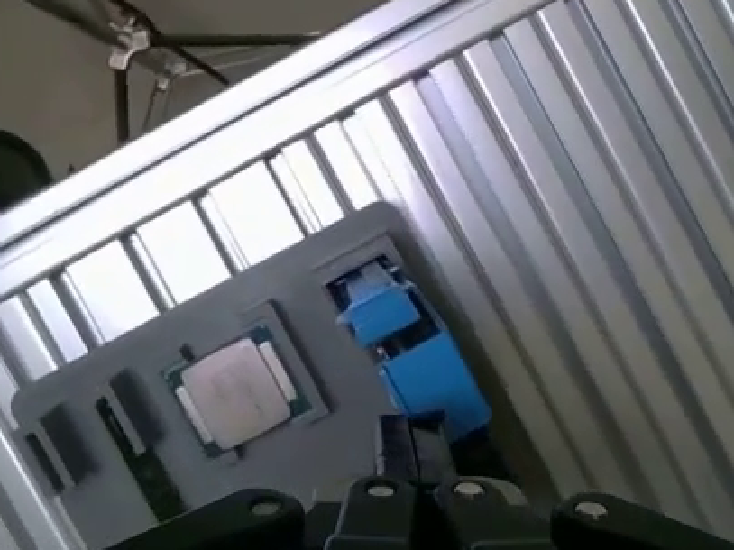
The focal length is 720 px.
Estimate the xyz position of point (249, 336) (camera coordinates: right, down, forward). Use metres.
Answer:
(-0.053, 0.027, 0.326)

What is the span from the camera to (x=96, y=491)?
12.94 inches

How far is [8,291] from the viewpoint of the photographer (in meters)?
0.336

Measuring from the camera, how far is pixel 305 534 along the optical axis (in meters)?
0.112

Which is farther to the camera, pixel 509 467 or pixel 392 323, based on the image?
pixel 509 467

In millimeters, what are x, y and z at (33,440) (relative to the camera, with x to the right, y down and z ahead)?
(-150, 74, 320)

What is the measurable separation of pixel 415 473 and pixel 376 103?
0.764ft

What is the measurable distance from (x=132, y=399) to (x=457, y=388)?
0.635 feet

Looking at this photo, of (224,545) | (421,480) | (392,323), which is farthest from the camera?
(392,323)

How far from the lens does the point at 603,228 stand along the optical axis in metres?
0.342

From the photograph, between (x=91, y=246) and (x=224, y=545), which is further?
(x=91, y=246)

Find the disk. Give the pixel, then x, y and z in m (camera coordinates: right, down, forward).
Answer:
(435, 381), at (0.018, 0.027, 0.188)

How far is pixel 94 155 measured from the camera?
3.686 feet

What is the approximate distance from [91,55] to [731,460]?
108.0cm

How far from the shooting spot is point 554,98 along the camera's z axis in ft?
1.111

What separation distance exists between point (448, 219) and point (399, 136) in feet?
0.150

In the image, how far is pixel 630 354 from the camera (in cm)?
34.5

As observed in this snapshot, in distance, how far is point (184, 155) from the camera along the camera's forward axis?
0.336m
